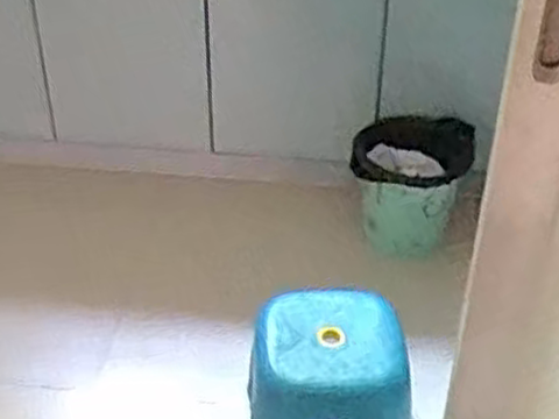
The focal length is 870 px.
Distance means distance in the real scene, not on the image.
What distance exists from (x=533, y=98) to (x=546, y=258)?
0.778 feet

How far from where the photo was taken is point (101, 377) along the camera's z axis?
70.58 inches

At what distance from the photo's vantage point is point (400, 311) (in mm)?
1946

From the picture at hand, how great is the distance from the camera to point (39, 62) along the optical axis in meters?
2.04

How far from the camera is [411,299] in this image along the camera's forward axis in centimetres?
193.4

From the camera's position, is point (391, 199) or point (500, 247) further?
point (391, 199)

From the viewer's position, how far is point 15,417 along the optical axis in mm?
1836

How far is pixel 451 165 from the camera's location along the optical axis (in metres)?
1.83

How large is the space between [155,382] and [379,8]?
914mm

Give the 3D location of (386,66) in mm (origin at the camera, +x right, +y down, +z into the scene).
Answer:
(245, -328, 1992)

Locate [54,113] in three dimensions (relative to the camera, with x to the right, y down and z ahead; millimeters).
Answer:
(-552, -236, 2132)

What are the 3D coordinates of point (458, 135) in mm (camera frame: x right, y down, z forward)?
(382, -158, 1851)

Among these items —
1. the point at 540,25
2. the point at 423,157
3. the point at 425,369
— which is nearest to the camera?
the point at 540,25

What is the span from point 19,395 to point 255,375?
621 millimetres

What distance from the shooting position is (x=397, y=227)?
1.85 meters

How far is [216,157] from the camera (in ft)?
6.95

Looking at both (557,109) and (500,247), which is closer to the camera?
(557,109)

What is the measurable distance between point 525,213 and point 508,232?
0.04 m

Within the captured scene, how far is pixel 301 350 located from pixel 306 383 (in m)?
0.05

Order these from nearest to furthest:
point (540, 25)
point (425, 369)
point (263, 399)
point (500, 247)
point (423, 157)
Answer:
point (540, 25)
point (500, 247)
point (263, 399)
point (425, 369)
point (423, 157)

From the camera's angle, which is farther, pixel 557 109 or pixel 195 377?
pixel 195 377

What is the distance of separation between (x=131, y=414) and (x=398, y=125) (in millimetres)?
839

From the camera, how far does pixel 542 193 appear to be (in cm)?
97.1
